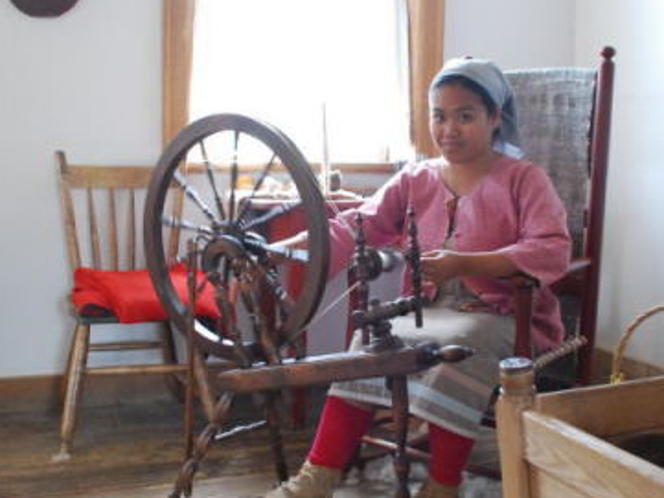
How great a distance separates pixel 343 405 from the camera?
6.46 feet

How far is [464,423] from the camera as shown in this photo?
1874 millimetres

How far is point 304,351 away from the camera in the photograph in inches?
106

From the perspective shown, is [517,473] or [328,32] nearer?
[517,473]

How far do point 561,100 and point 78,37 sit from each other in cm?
153

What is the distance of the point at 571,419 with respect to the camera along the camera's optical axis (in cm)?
139

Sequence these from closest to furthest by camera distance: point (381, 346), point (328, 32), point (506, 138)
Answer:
1. point (381, 346)
2. point (506, 138)
3. point (328, 32)

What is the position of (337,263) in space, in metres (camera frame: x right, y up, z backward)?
(0.01, -0.03, -2.04)

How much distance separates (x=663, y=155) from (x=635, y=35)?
1.45 ft

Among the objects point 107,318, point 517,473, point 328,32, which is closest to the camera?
point 517,473

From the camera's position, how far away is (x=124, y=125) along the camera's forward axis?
294 centimetres

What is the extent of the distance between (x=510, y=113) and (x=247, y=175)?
1.17 metres

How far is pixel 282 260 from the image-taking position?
5.98 ft

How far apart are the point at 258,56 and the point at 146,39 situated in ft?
1.36

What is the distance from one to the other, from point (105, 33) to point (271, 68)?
1.94 feet

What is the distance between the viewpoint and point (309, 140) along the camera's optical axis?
3.23m

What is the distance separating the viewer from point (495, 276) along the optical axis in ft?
6.18

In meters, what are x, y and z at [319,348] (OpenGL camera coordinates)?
(-0.04, -0.35, -3.10)

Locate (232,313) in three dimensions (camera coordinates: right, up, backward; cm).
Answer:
(-20, -13, -183)

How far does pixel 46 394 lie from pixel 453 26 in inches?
76.4

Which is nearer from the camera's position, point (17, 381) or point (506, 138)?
point (506, 138)

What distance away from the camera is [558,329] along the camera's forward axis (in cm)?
213

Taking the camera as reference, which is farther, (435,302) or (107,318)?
(107,318)
